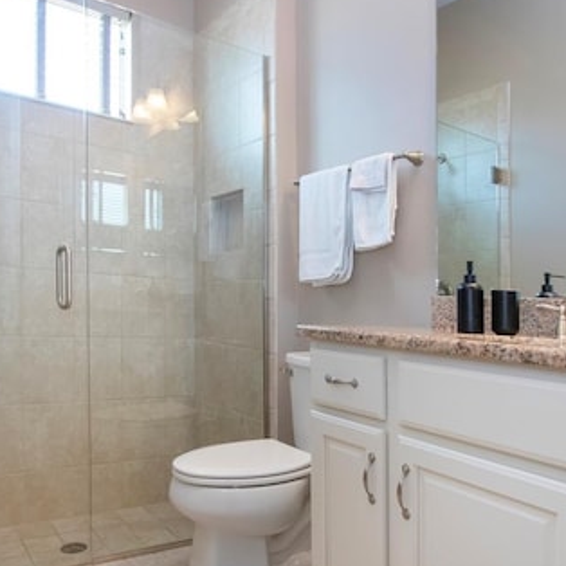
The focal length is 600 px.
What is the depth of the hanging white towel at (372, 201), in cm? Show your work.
Opposite edges: (372, 155), (377, 249)
Physical size ≈ 30.9 cm
Apparent size = √((377 − 372)² + (249 − 155)²) = 94 px
Distance from the camera = focal length × physical size ÷ apparent size = 600 × 30.9 ÷ 94 = 197.2 cm
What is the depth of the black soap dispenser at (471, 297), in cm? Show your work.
Opposite edges: (470, 260), (469, 334)
Physical size ≈ 18.6 cm
Apparent size = √((470 − 469)² + (334 − 260)²) = 74 px
Distance from the camera = focal length × physical size ÷ apparent size = 600 × 18.6 ÷ 74 = 150.8 cm
